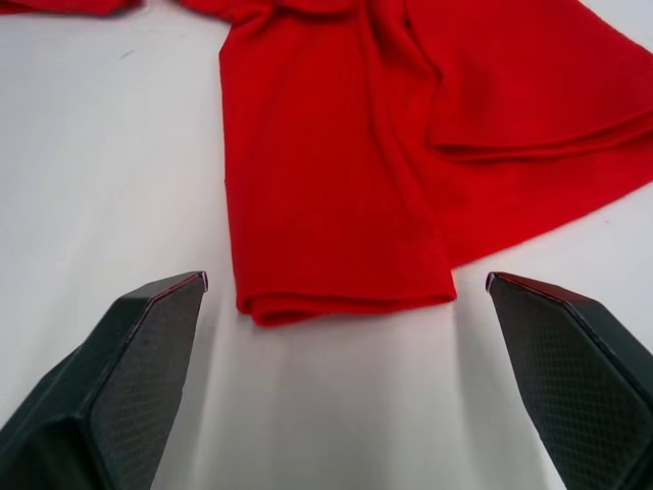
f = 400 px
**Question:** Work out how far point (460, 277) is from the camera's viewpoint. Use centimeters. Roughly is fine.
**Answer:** 12

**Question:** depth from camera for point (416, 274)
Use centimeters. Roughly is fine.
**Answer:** 12

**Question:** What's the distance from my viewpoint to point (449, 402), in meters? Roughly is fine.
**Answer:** 0.10

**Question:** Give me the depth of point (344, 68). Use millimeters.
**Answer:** 172

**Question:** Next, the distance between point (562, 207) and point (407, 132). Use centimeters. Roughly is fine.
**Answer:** 6

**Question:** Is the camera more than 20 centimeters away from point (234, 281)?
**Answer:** no

